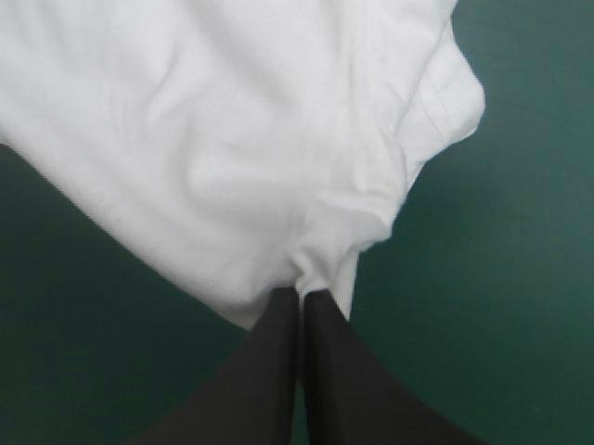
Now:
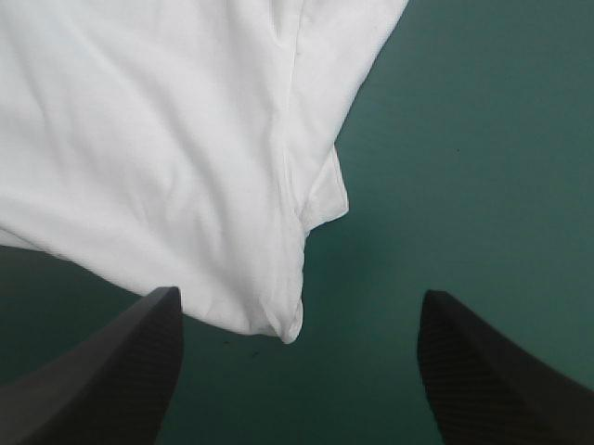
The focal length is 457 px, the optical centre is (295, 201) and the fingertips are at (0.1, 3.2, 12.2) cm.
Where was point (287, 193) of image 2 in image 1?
[367, 81]
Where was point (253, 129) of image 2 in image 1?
out of view
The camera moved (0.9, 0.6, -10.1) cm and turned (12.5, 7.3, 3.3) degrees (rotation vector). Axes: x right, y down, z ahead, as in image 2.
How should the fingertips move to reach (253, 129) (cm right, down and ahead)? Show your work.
In image 1: out of view, so can't triangulate
Estimated depth ≈ 27.5 cm
Right of the camera = (x - centre x) × depth / focal length = (253 - 295) × 27.5 / 457 = -2.5 cm
Down from the camera = (y - centre y) × depth / focal length = (129 - 201) × 27.5 / 457 = -4.3 cm
Offset = (right, down, depth) - fingertips = (-2.5, -4.3, 27.5) - (0.1, 3.2, 12.2) = (-2.6, -7.5, 15.3) cm
Between the fingers? no
